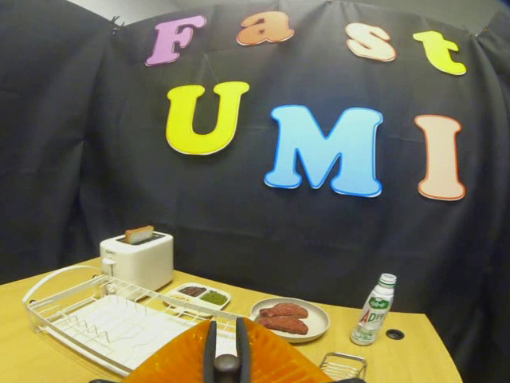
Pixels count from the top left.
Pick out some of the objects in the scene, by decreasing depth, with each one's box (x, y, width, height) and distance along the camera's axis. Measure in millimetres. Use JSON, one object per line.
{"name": "yellow letter U", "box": [166, 81, 83, 74], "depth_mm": 866}
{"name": "blue letter M", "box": [264, 105, 118, 92], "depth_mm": 667}
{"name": "white toaster", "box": [100, 231, 74, 59], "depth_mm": 638}
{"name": "round plate", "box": [249, 298, 81, 45], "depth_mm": 560}
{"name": "reddish-brown sausage", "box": [258, 316, 50, 19], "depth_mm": 522}
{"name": "white dish rack", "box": [23, 266, 343, 114], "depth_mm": 470}
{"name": "white bottle", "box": [350, 274, 47, 71], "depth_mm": 441}
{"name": "metal wire rack", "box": [320, 352, 47, 29], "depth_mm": 375}

